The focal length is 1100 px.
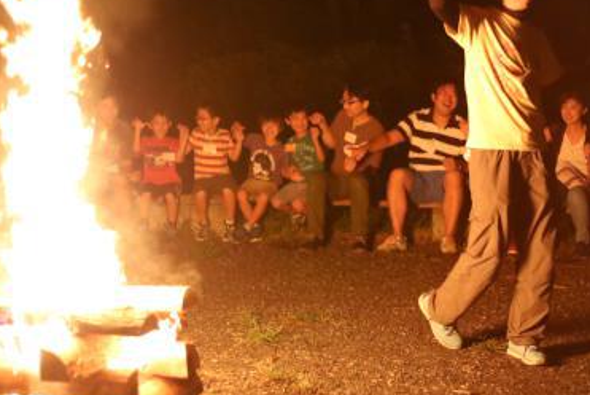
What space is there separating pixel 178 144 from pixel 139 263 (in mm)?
2143

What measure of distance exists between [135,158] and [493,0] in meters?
7.52

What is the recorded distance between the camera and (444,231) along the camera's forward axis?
10940 mm

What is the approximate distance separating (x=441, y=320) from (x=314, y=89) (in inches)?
311

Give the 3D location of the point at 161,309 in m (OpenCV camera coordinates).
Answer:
(-0.60, 0.50, 4.99)

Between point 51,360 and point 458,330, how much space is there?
3376 millimetres

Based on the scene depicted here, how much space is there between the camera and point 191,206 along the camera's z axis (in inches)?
477

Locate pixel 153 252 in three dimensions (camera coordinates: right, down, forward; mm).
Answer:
(-1399, 545, 11028)

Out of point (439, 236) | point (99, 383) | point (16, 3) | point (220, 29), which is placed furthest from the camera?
point (220, 29)

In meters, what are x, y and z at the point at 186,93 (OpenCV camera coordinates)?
(-1.47, -1.42, 15.16)

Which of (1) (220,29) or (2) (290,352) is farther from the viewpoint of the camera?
(1) (220,29)

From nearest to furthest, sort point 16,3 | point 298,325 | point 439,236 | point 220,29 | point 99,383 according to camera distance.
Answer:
1. point 99,383
2. point 16,3
3. point 298,325
4. point 439,236
5. point 220,29

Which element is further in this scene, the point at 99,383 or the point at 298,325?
the point at 298,325

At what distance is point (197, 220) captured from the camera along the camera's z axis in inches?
468

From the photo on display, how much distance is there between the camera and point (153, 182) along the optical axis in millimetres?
12075

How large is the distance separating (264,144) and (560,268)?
3.76m

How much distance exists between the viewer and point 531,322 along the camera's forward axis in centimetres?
638

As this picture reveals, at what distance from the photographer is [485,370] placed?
6337mm

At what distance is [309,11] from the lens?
19.1 meters

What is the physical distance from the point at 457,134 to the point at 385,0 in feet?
29.0

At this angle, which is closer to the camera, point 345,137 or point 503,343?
point 503,343

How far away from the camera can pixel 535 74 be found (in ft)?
20.8

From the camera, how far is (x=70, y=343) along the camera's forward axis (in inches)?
195
